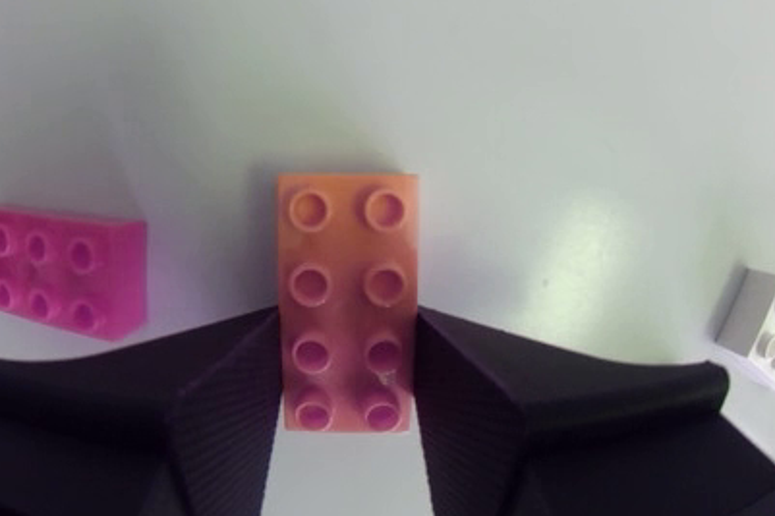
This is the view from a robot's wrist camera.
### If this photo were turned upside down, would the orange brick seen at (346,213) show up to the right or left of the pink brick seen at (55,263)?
left

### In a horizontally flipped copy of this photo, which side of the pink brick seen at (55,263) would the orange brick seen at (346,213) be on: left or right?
left

